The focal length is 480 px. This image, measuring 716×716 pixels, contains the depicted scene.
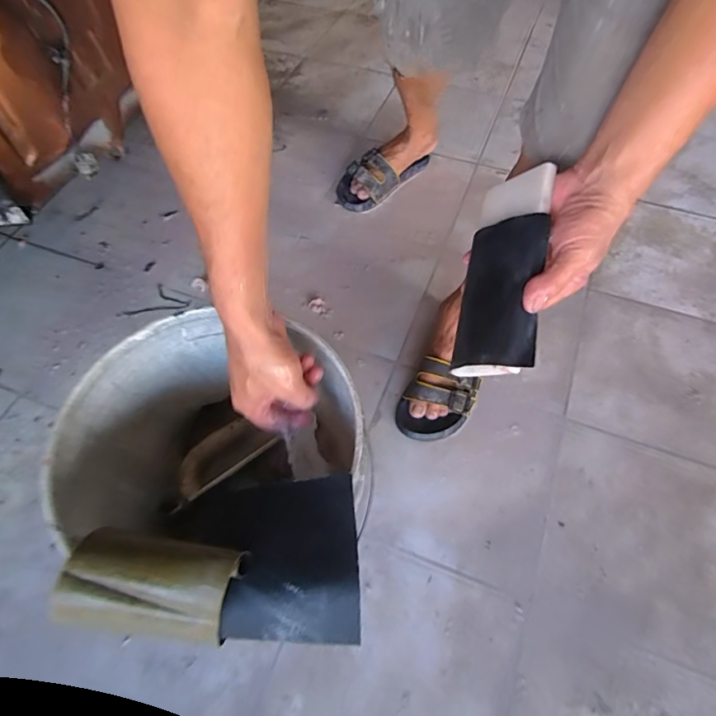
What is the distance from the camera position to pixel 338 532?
39.8 centimetres

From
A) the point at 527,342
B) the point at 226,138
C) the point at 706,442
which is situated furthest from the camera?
the point at 706,442

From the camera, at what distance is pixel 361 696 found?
2.014 feet

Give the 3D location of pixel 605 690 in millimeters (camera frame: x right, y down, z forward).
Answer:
(317, 425, 610)

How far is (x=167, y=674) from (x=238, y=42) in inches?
28.26

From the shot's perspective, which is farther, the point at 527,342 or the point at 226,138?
the point at 527,342

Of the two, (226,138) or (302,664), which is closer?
(226,138)

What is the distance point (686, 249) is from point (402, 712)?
0.996 metres

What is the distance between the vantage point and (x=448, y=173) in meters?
1.121

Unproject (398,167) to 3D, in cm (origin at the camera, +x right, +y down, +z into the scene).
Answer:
(9.0, -41.9, 104.5)

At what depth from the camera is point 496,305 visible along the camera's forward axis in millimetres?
415

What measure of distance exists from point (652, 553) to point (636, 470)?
11.7 centimetres

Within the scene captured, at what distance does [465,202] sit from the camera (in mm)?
1069

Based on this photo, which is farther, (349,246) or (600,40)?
(349,246)

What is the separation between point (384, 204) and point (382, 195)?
21mm

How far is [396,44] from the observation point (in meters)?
0.647

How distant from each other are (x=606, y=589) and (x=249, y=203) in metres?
0.676

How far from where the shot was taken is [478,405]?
2.612 feet

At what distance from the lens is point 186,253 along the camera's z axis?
989 millimetres

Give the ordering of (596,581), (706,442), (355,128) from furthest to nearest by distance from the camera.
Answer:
(355,128), (706,442), (596,581)

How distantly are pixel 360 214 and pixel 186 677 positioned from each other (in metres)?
0.887

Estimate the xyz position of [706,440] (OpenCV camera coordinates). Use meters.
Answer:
(0.550, 0.130, 0.752)

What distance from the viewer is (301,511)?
1.359 ft
